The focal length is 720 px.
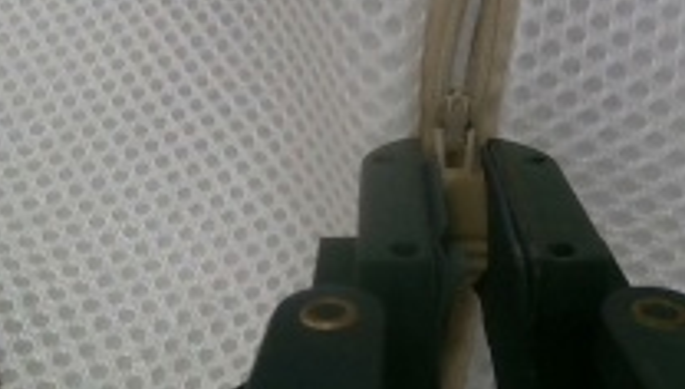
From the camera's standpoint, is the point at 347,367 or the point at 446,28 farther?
the point at 446,28

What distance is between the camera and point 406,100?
10.4cm

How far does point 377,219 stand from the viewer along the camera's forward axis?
8.3 centimetres

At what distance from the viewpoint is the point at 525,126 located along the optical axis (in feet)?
0.337

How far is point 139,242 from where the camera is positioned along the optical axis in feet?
0.417

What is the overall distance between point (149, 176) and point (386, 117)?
50 millimetres

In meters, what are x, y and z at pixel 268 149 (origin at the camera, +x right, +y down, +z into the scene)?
(-0.012, -0.007, 0.116)

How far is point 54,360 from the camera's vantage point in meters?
0.119

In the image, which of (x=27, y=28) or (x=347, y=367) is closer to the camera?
(x=347, y=367)

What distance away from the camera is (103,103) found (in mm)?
140

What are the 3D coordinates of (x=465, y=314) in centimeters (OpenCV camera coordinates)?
(1.6, 1.6, 9.4)

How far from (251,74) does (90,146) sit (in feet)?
0.110

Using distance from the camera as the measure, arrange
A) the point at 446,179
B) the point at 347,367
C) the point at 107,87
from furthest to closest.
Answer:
the point at 107,87 > the point at 446,179 > the point at 347,367

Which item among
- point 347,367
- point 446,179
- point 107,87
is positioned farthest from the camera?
point 107,87

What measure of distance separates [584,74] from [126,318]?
0.083m

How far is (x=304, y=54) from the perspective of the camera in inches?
4.68

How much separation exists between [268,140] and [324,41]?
0.060ft

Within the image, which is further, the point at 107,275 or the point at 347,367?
the point at 107,275

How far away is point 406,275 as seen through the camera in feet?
0.248

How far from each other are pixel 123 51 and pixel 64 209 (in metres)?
0.035

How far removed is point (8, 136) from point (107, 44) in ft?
0.086

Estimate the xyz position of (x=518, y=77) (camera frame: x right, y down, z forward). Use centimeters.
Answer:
(2.6, -1.7, 10.4)

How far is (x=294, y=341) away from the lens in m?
0.066
